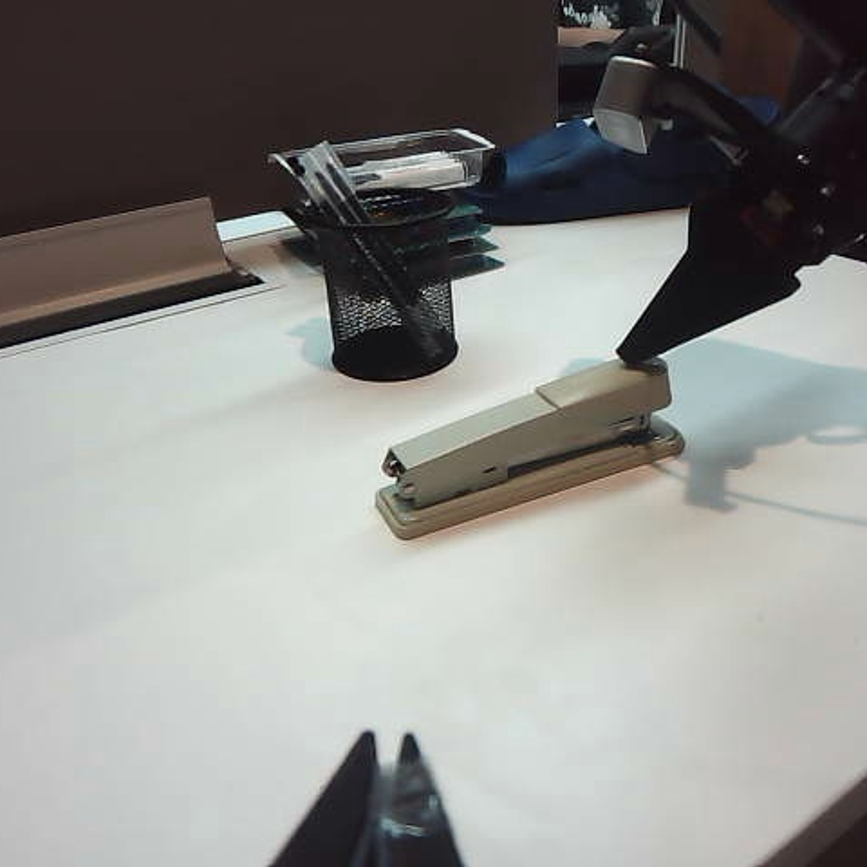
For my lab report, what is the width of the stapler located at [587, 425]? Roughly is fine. 0.05 metres
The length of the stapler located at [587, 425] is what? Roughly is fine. 0.15 metres
